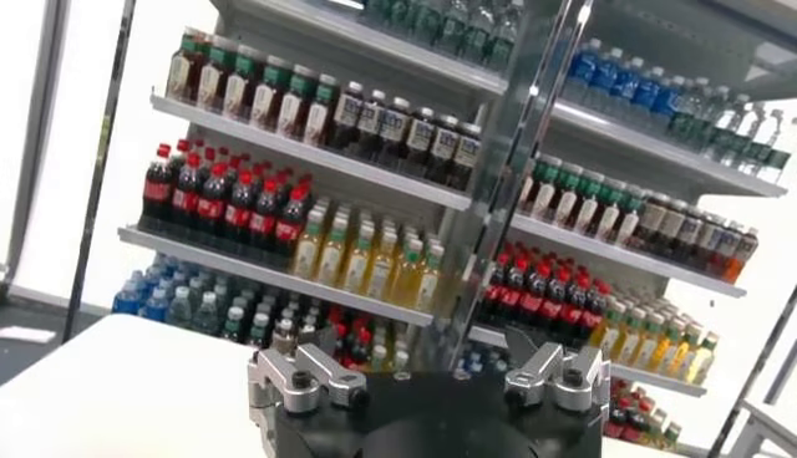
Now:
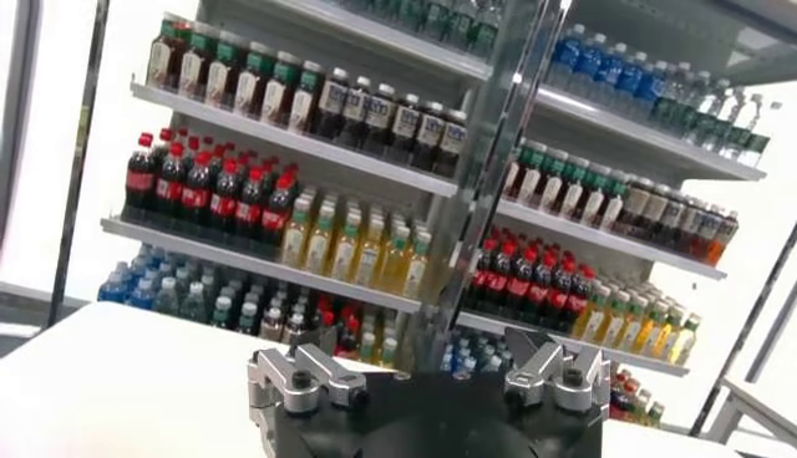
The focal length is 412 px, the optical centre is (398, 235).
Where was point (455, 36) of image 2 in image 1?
[470, 51]
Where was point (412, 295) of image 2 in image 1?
[425, 309]
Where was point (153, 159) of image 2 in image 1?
[170, 170]
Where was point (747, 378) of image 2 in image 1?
[766, 400]
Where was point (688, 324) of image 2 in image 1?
[705, 342]
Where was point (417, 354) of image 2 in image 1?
[428, 367]
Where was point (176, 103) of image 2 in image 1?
[194, 115]
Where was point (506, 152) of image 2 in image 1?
[521, 166]
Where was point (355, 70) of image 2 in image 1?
[370, 83]
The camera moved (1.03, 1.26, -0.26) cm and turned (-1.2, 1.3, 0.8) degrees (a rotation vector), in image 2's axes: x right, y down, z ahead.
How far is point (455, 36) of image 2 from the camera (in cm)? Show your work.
Same point in image 1: (470, 51)
Lens distortion: small
Corrected for the turn = (470, 51) rotated by (1.2, -1.3, -0.8) degrees = (458, 40)
Parallax in y = 40 − 36 = 4 px, too small to triangulate
Depth by eye ≈ 115.1 cm
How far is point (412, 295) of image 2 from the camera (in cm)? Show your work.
Same point in image 1: (425, 309)
Lens distortion: small
Corrected for the turn = (425, 309) rotated by (1.2, -1.3, -0.8) degrees = (417, 300)
Parallax in x = 417 − 412 = 5 px, too small to triangulate
Depth by eye ≈ 121.9 cm
